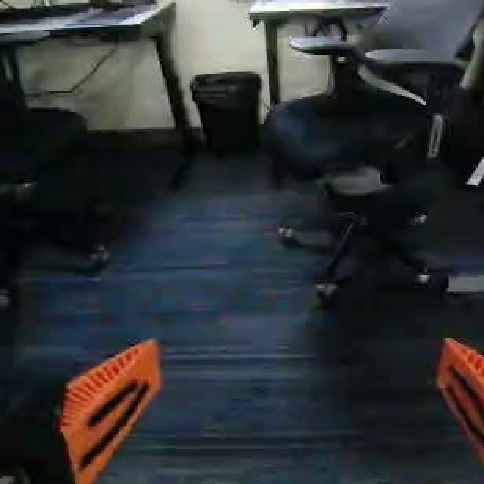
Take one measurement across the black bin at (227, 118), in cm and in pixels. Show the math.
Actual size ≈ 43.5 cm
Edge pixels: (227, 73), (227, 154)
Size in pixels = 154 - 73 = 81 px
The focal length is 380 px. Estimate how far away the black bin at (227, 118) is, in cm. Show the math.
Distance = focal length * actual size / size in pixels = 380 * 43.5 / 81 = 204.1 cm
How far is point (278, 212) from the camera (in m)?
1.779
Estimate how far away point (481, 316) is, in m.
1.268
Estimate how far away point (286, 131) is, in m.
1.153
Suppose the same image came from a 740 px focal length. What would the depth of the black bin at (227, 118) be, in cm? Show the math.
Distance = focal length * actual size / size in pixels = 740 * 43.5 / 81 = 397.4 cm
